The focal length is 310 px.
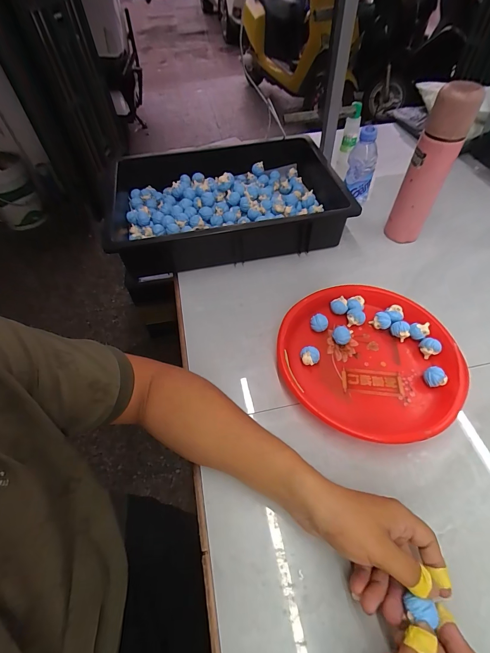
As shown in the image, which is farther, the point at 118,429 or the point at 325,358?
the point at 118,429

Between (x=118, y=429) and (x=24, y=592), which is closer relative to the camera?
(x=24, y=592)

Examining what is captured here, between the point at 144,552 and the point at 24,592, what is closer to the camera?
the point at 24,592

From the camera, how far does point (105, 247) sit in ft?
1.68

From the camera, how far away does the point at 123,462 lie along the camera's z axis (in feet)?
3.60

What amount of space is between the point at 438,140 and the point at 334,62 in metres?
0.28

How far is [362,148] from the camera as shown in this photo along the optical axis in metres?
0.62

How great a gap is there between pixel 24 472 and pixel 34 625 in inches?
4.85

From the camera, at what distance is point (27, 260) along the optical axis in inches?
70.62

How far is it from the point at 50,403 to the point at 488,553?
48.0cm

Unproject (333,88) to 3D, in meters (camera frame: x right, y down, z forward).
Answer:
(0.172, -0.464, 0.614)

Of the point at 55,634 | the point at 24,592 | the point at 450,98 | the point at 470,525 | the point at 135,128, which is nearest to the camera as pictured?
the point at 24,592

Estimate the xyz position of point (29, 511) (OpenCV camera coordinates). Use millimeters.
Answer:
(-183, 157, 268)

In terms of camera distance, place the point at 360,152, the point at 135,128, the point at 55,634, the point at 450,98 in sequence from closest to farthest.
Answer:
the point at 55,634 < the point at 450,98 < the point at 360,152 < the point at 135,128

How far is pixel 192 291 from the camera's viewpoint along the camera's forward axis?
22.53 inches

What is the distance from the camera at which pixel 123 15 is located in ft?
5.58

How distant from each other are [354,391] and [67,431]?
14.21 inches

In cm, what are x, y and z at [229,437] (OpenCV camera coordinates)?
(-1.7, 12.2, 34.6)

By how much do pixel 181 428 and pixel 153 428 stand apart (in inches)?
1.88

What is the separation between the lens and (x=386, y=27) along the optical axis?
81.04 inches

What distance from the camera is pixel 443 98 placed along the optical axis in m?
0.46

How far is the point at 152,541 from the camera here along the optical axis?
0.47m

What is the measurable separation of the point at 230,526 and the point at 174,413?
0.471 ft
